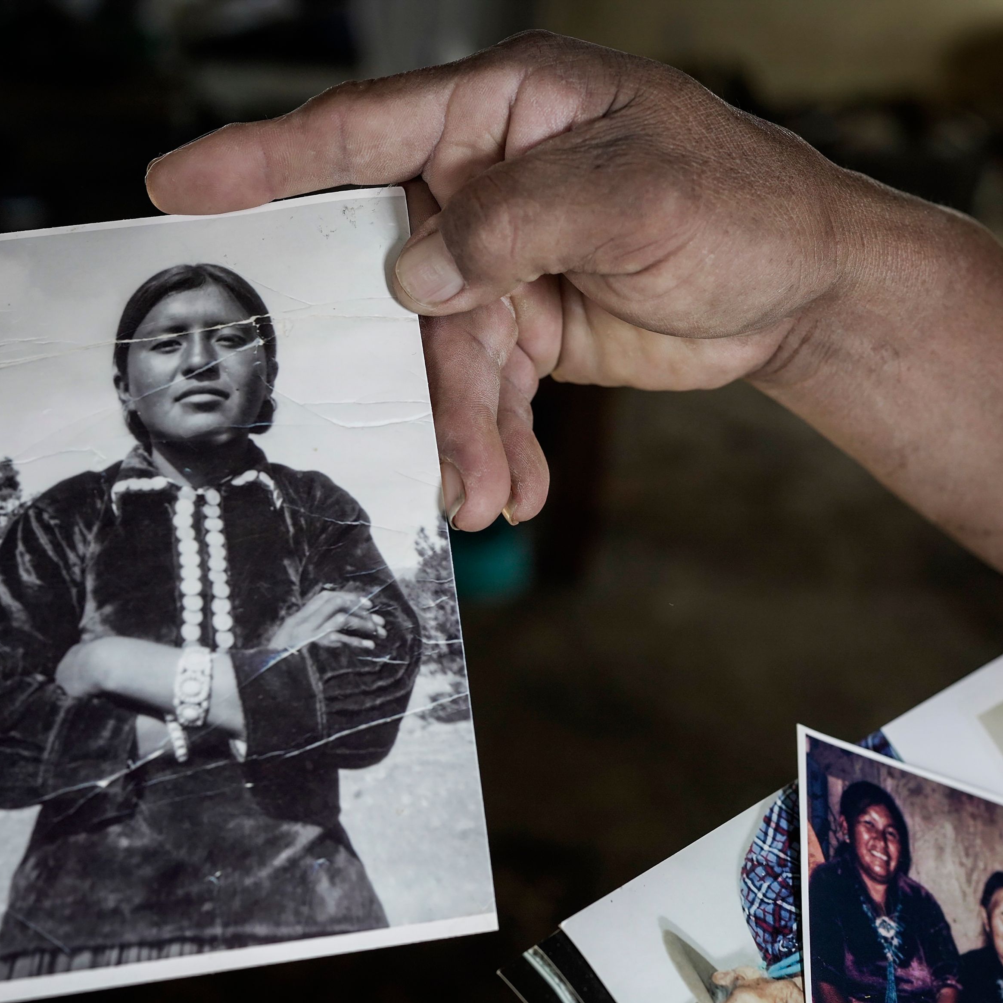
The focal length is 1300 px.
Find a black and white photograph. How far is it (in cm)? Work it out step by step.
Pixel: (162, 605)
Opposite edges: (155, 222), (169, 976)
Span in the image = sqrt((169 - 155)^2 + (976 - 222)^2) = 754 px
Physical span ≈ 17.3 cm
Distance from the camera = focal length * physical span / span in the image = 1300 * 17.3 / 754 = 29.8 cm
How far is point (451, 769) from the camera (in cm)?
30.3
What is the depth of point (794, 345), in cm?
43.4
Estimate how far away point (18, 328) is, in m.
0.32
